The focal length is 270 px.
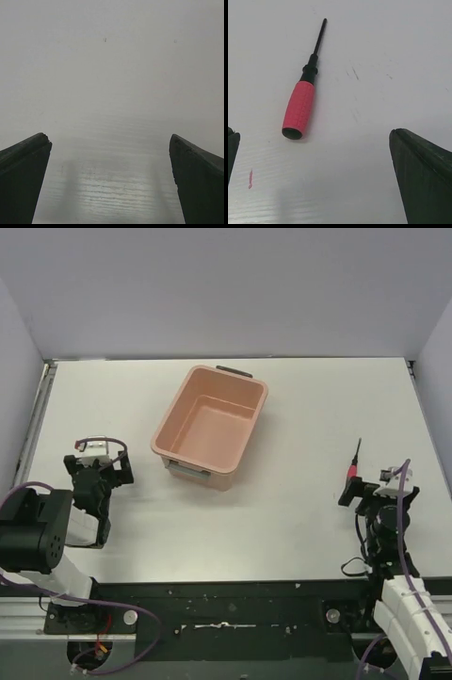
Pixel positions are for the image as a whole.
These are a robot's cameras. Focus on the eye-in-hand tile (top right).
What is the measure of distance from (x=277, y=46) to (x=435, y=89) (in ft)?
0.579

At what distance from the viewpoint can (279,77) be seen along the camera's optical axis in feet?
0.903

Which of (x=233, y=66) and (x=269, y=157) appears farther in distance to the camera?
(x=233, y=66)

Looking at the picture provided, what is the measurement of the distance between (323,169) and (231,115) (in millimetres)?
105

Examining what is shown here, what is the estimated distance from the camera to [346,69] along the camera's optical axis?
0.283 meters

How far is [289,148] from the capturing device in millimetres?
238

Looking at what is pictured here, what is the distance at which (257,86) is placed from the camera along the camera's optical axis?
269 millimetres

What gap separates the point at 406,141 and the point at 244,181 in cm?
15.3

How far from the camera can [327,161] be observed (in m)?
0.233

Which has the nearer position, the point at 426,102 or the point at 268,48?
the point at 426,102

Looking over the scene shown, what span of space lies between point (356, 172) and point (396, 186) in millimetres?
34

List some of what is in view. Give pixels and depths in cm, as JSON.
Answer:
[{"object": "screwdriver", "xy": [300, 106], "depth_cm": 23.8}, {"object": "worktop", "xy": [428, 48], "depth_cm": 30.0}]

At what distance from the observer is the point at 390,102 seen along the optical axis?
0.264 metres

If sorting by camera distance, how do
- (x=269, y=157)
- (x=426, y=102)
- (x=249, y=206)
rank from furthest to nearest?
(x=426, y=102)
(x=269, y=157)
(x=249, y=206)

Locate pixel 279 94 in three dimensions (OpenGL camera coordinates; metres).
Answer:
(-0.062, 0.018, -0.265)

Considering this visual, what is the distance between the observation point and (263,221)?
0.207m

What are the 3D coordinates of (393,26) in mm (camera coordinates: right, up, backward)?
(63, 102, -316)

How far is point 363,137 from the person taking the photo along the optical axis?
0.804ft
